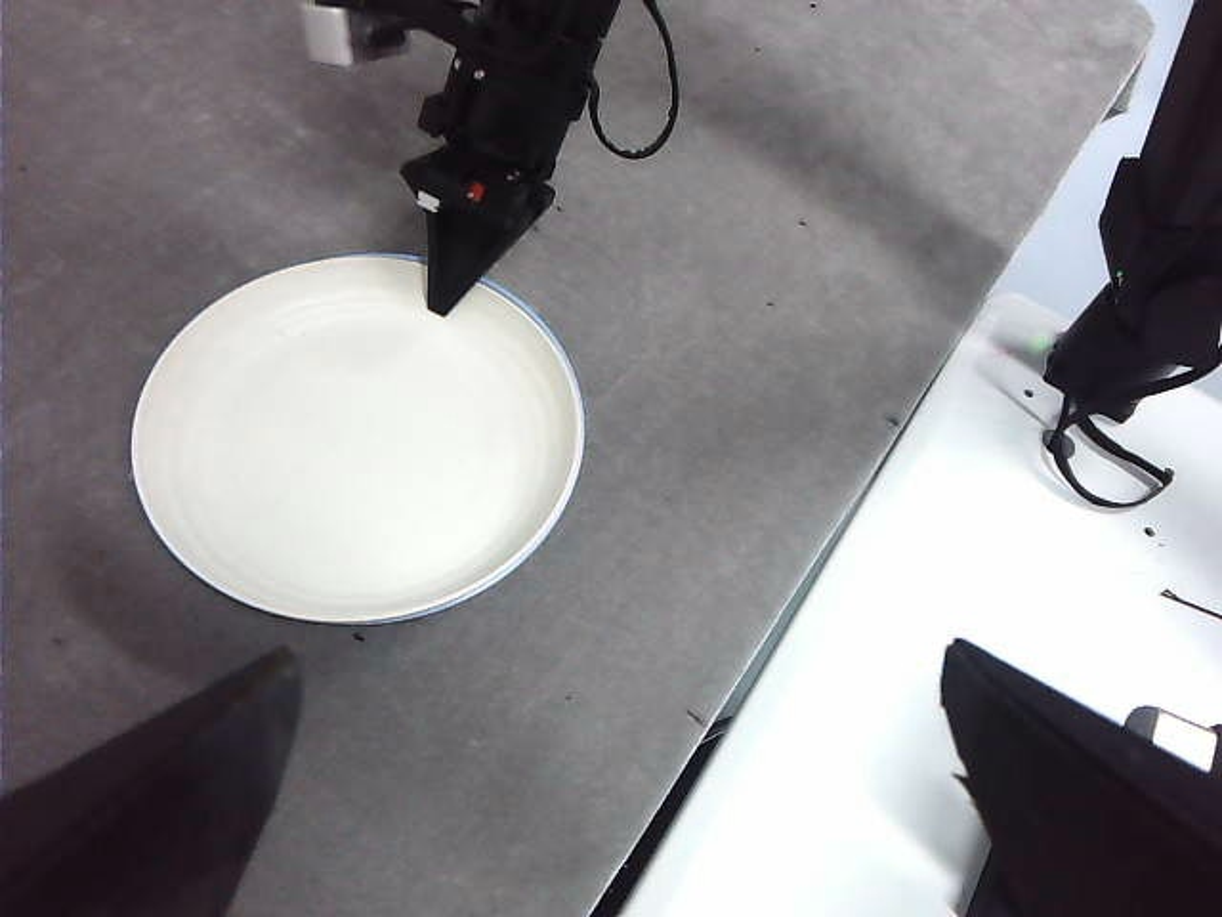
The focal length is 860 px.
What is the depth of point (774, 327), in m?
0.538
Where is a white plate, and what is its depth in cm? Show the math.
Position in the image: (354, 457)
Opposite edges: (132, 439), (583, 439)
Size in the image = 583 − 132 = 451 px
Actual size ≈ 20.8 cm
Distance = focal length × actual size / size in the image = 860 × 20.8 / 451 = 39.7 cm
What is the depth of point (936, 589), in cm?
45.7
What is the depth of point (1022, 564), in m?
0.472
